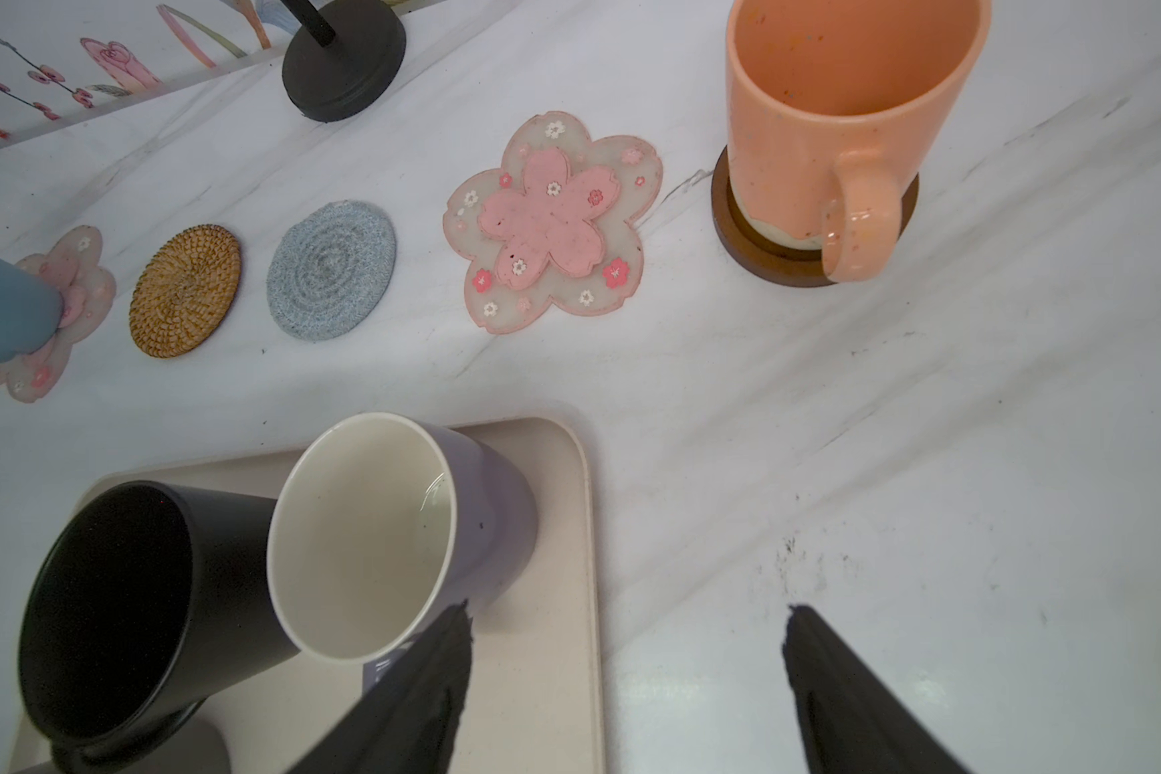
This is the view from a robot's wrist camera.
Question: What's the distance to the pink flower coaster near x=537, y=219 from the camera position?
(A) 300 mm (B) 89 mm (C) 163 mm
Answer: (A)

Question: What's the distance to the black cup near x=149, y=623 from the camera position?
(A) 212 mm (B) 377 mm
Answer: (A)

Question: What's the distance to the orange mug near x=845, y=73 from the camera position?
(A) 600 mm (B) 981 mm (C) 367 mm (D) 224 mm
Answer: (D)

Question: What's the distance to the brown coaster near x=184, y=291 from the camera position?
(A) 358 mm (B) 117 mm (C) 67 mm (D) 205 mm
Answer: (A)

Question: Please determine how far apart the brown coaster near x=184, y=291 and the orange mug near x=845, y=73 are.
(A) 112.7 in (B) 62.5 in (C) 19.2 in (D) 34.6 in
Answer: (C)

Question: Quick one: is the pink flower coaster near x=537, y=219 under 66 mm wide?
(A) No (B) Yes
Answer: (A)

